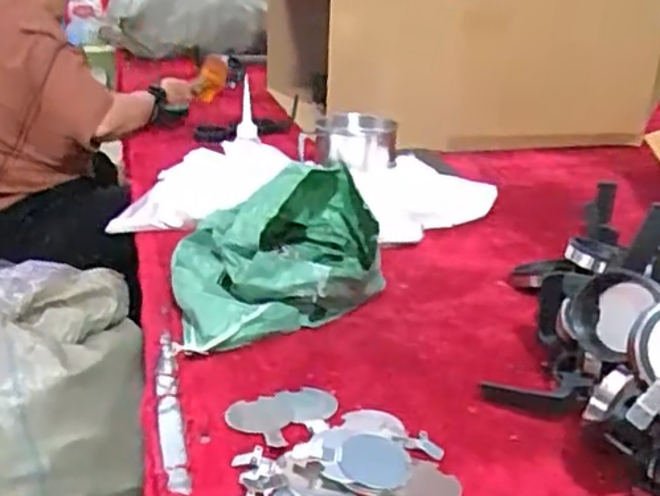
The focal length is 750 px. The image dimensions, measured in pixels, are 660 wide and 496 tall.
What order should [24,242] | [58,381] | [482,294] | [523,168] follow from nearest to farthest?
1. [482,294]
2. [58,381]
3. [523,168]
4. [24,242]

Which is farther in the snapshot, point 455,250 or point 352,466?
point 455,250

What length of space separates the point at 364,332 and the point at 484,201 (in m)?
0.40

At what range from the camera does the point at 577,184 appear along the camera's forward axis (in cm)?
128.4

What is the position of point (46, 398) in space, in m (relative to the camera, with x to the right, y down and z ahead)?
(-0.382, 0.203, 0.990)

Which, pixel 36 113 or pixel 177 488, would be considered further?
pixel 36 113

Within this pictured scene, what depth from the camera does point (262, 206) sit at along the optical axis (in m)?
0.80

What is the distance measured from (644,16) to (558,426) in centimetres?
124.2

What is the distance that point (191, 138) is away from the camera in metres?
1.56

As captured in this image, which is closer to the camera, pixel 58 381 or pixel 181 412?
pixel 181 412

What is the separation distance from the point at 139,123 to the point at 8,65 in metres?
0.34

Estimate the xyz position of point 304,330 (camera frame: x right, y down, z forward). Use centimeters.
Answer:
(-2.7, 8.7, 79.2)

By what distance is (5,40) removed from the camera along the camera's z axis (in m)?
1.57

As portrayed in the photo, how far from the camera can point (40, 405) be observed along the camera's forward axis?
3.200ft

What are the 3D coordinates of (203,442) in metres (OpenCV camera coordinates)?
(-0.103, 0.157, 0.600)

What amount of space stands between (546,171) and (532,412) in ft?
2.63

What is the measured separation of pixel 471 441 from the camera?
2.058 ft

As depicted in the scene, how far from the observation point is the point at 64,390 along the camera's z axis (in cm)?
101.9

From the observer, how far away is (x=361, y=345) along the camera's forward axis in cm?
78.0

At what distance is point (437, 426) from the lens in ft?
2.11

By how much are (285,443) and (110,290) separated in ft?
1.99

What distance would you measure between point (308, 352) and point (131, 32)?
2.25 metres

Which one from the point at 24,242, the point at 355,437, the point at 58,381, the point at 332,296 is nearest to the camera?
the point at 355,437
